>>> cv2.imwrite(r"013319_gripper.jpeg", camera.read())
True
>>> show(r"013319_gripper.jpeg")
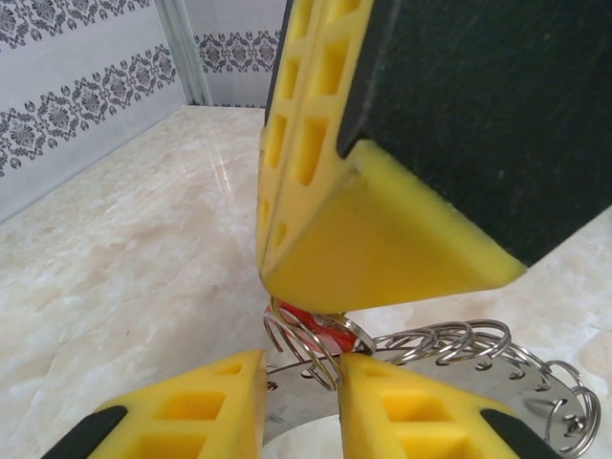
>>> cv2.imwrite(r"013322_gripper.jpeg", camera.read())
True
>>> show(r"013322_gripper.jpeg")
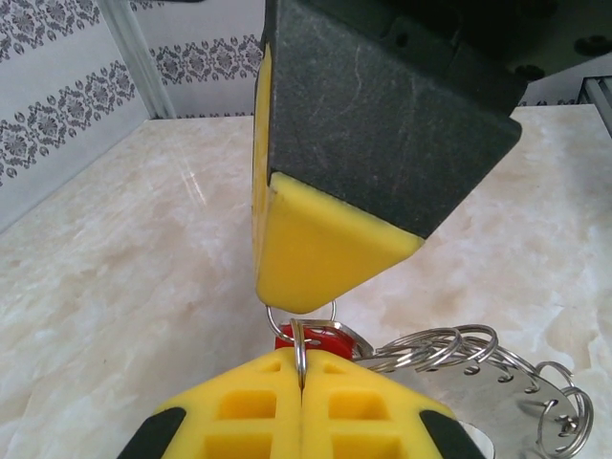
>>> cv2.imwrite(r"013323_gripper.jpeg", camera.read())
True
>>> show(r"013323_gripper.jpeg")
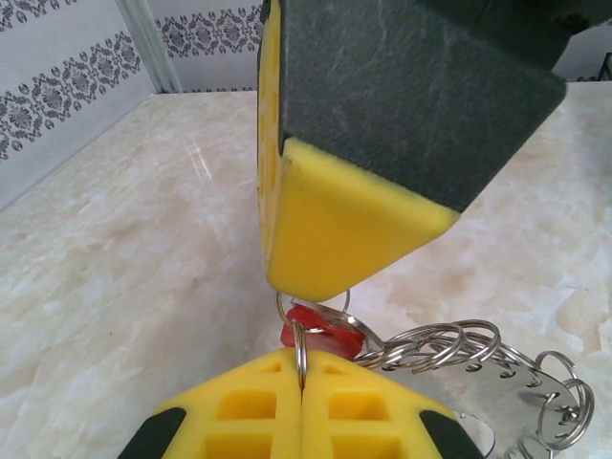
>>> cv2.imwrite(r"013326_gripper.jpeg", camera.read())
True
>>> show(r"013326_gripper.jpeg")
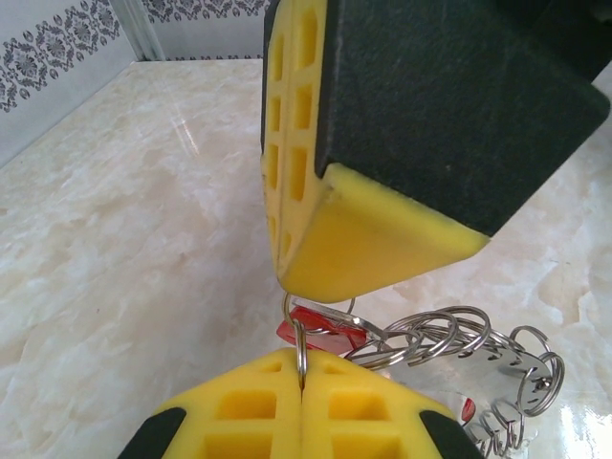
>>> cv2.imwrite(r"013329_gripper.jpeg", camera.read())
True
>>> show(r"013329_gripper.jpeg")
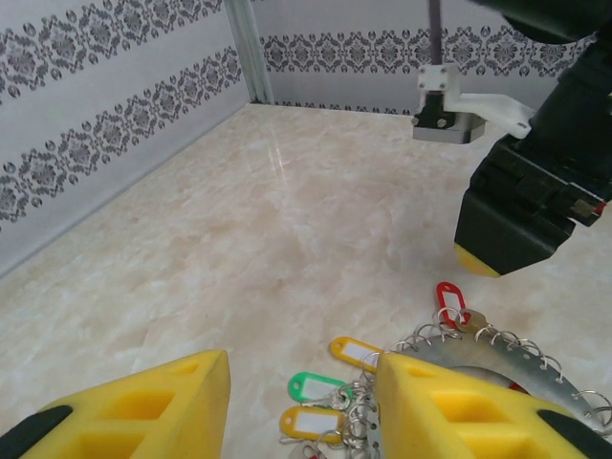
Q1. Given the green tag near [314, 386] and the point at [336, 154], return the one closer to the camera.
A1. The green tag near [314, 386].

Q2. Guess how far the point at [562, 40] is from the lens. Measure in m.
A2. 0.179m.

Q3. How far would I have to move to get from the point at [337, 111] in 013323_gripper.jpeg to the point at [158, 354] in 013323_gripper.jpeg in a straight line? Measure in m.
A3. 0.273m.

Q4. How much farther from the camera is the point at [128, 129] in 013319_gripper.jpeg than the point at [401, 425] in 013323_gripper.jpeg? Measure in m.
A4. 0.605m.

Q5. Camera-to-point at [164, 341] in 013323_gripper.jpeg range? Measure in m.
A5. 0.289m.

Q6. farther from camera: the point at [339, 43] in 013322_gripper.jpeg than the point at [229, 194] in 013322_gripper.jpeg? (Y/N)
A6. N.

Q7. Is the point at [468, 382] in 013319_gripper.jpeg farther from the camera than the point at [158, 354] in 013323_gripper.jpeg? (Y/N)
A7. N.

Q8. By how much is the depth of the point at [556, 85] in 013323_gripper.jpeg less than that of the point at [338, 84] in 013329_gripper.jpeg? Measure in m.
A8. 0.663m.

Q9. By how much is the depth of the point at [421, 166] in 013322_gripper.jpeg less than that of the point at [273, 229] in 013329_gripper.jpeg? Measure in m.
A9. 0.371m.

